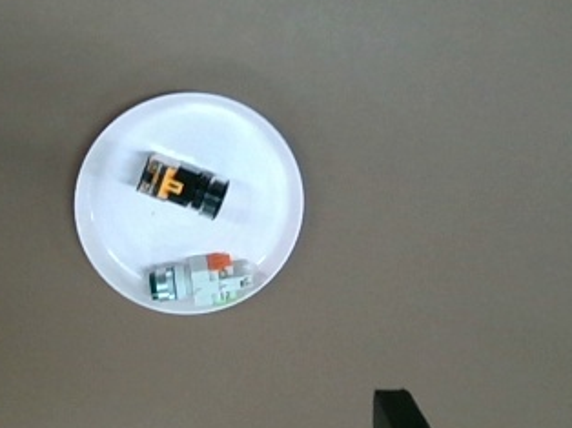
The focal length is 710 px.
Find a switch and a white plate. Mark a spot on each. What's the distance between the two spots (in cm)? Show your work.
Switch: pixel (181, 184), depth ≈ 54.5 cm
White plate: pixel (265, 164), depth ≈ 58.3 cm
Gap in the image plane ≈ 6.9 cm
Depth gap = 58.3 − 54.5 = 3.8 cm
Distance = √(gap in the image plane² + depth gap²) = √(6.9² + 3.8²) = 7.9 cm
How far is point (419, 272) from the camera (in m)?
0.613
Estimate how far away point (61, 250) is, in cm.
58.8
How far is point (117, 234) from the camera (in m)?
0.585
